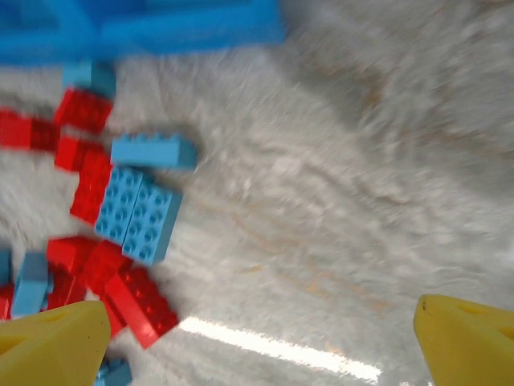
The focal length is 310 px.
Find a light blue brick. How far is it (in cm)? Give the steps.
Pixel: (157, 204)
Edge pixels: (140, 262), (162, 188)
Apparent size = √((162 − 140)² + (262 − 188)²) = 77 px
True size ≈ 6.5 cm
Depth = focal length × true size / apparent size = 310 × 6.5 / 77 = 26.2 cm
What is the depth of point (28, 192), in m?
0.326
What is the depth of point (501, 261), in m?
0.215
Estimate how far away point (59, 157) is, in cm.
27.8
